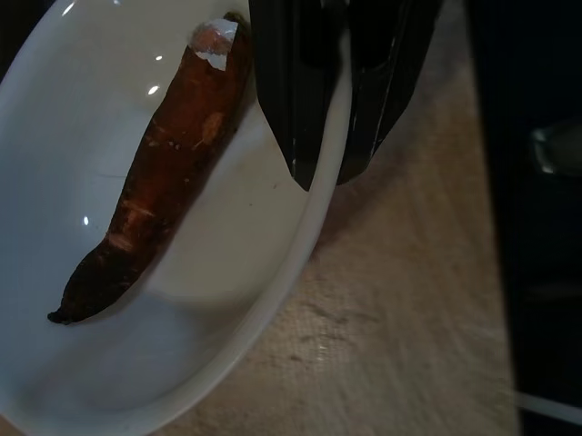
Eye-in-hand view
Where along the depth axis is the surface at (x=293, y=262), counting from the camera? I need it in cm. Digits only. 7.1
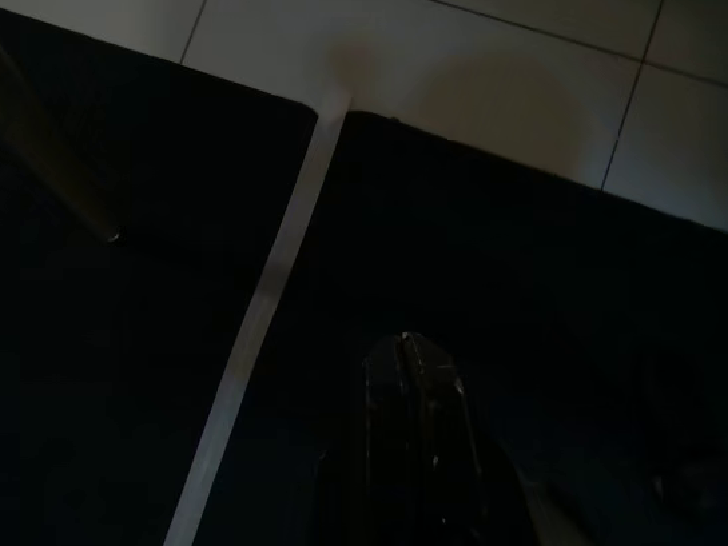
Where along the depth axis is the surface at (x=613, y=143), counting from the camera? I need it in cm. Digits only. 69.2
